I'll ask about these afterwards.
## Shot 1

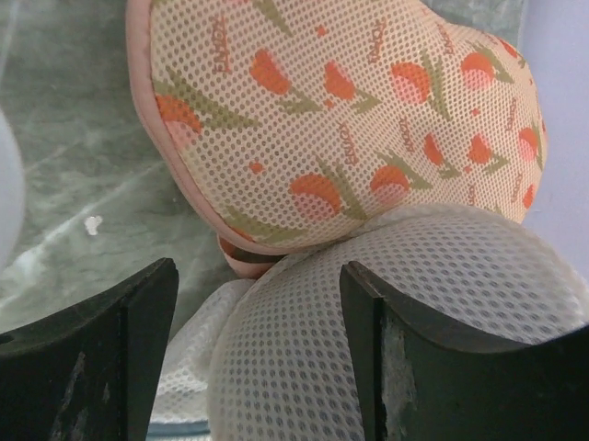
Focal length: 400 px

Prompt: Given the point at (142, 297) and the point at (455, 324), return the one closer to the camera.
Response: point at (455, 324)

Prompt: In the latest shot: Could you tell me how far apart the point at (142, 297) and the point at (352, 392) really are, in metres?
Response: 0.081

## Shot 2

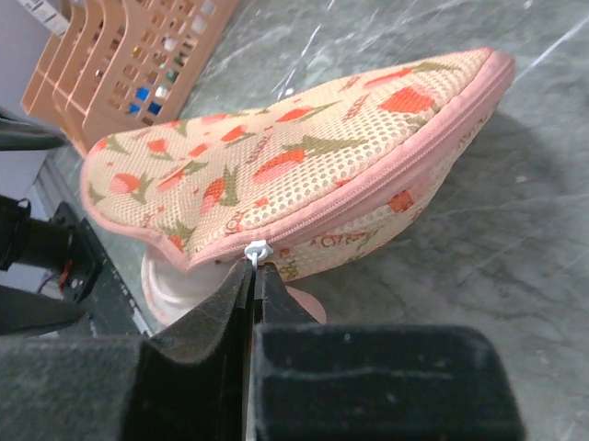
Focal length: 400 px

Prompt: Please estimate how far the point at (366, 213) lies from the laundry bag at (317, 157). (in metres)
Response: 0.030

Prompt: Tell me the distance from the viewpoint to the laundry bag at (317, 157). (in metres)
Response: 0.156

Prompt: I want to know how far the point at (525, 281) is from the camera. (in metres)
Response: 0.199

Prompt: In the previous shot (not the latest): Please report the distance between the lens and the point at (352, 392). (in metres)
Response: 0.142

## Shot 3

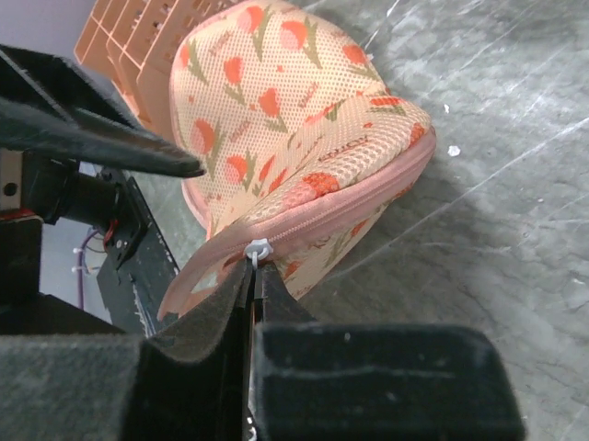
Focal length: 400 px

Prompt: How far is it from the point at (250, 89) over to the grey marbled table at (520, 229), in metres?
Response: 0.159

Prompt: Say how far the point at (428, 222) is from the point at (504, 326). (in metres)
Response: 0.068

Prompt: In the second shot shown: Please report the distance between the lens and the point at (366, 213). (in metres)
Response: 0.143

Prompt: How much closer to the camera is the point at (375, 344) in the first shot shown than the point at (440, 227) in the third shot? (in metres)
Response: 0.133

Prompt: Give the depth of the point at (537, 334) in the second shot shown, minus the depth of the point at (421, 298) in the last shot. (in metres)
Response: -0.038

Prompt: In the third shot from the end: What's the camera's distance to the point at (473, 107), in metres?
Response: 0.254

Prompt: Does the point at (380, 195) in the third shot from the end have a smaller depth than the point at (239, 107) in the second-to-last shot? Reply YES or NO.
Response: YES

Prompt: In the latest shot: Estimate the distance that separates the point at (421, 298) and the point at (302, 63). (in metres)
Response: 0.145

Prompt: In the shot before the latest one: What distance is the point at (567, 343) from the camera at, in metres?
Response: 0.183

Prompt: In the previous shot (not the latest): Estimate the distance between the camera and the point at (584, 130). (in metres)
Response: 0.201

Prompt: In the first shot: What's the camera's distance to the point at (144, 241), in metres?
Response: 0.206

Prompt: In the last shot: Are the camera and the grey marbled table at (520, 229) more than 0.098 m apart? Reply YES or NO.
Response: YES

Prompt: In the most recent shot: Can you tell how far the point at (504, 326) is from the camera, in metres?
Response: 0.198

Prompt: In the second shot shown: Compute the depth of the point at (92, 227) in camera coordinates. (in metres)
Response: 0.521

